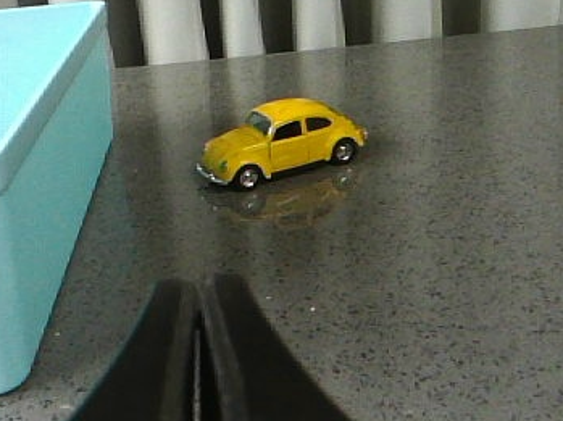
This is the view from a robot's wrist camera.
spatial distance the point at <528, 376> to the point at <49, 168> (cm) = 22.3
estimated 3D distance, the point at <176, 210> to the point at <320, 352> (cm) = 16.3
the point at <49, 168> distance to camera (cm) = 36.6
the point at <525, 300> depth from viewpoint (cm) = 36.4
depth to the point at <552, 128> (cm) = 54.3
depth of the point at <528, 376> (cm) = 32.0
